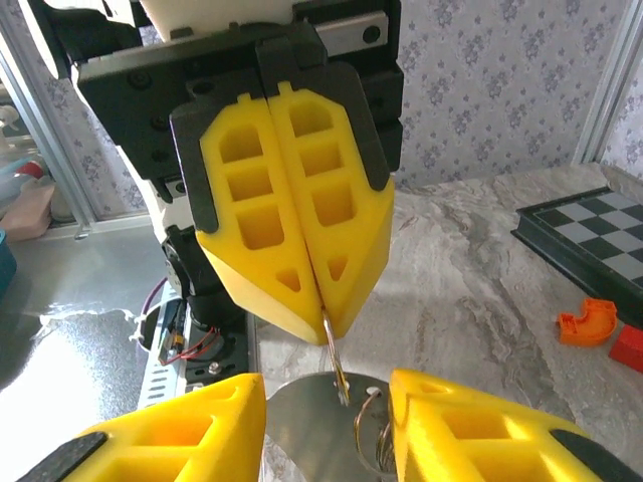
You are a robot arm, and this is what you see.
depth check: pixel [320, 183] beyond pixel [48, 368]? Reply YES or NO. NO
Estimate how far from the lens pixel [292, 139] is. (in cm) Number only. 10.3
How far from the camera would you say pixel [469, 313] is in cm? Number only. 49.1
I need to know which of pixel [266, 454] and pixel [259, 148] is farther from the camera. pixel [266, 454]
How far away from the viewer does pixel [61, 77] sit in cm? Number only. 40.1
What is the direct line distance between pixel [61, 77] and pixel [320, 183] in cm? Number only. 43.2
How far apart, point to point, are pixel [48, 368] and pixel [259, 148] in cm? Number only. 50.6
